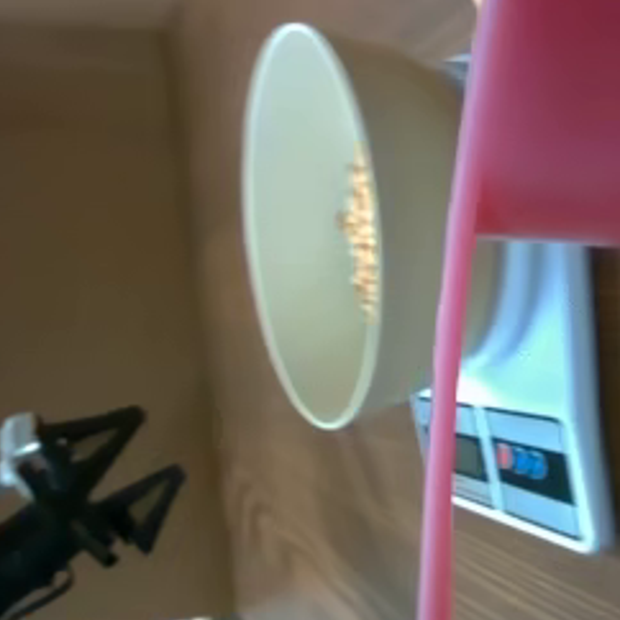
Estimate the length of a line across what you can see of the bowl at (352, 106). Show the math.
Real size ≈ 16.3 cm
Edge pixels: (316, 422), (361, 43)
Apparent size = √((361 - 316)² + (422 - 43)²) = 382 px
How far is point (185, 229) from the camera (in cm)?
110.4
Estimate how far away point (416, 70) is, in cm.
31.6
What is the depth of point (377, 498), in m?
0.615
